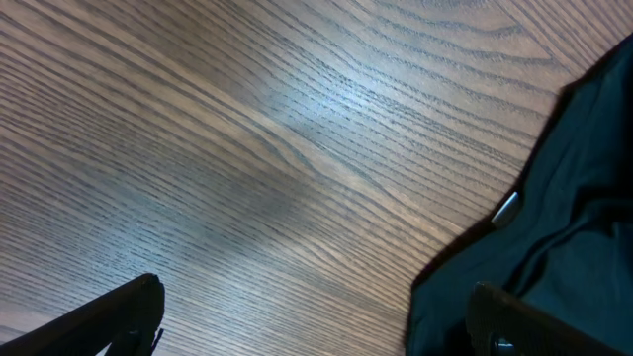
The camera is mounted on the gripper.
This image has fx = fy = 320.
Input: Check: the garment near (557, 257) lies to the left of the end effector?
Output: no
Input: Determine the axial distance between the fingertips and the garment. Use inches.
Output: About 4.7 inches along the axis.
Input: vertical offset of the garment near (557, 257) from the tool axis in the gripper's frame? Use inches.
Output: It's 3.4 inches down in the gripper's frame.
